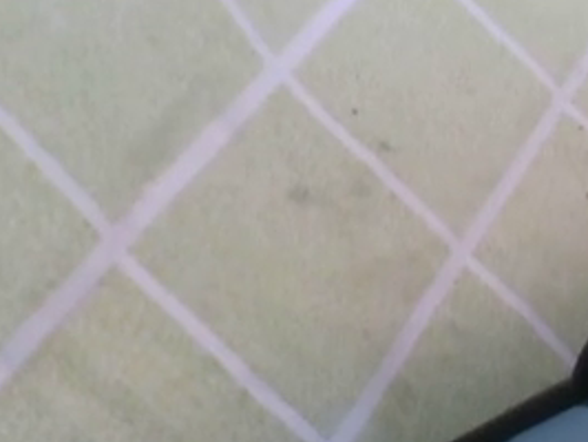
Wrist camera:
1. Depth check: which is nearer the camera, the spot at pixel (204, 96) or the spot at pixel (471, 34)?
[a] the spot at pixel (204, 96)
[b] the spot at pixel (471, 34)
[a] the spot at pixel (204, 96)
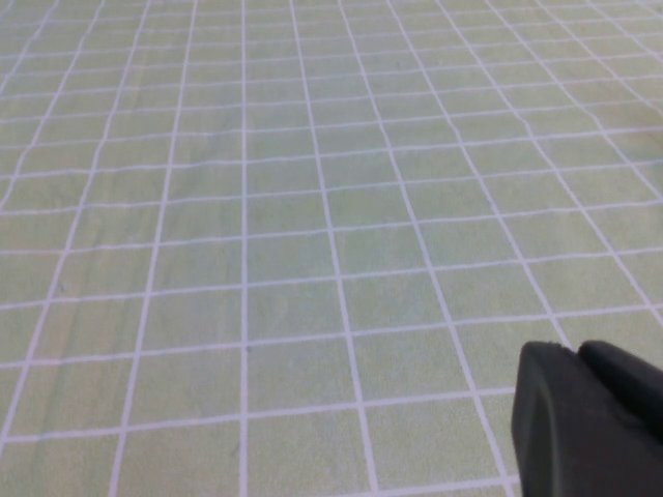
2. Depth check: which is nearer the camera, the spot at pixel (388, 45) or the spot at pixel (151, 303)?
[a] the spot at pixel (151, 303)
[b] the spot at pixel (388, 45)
[a] the spot at pixel (151, 303)
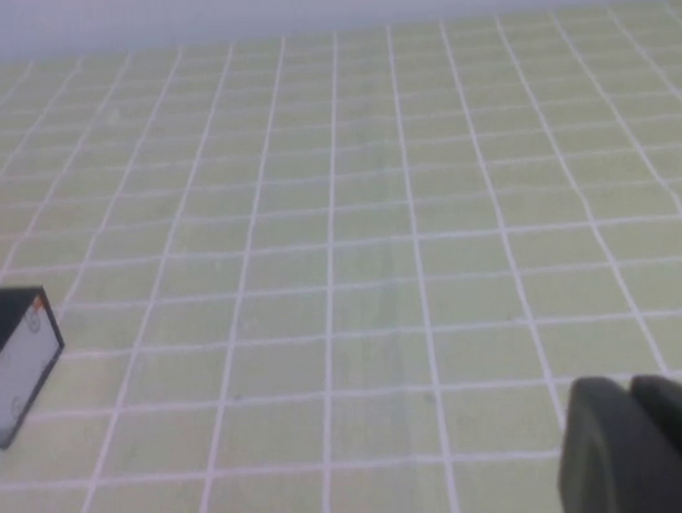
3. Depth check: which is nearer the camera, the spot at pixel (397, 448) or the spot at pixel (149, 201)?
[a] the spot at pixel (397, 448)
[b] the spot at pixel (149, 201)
[a] the spot at pixel (397, 448)
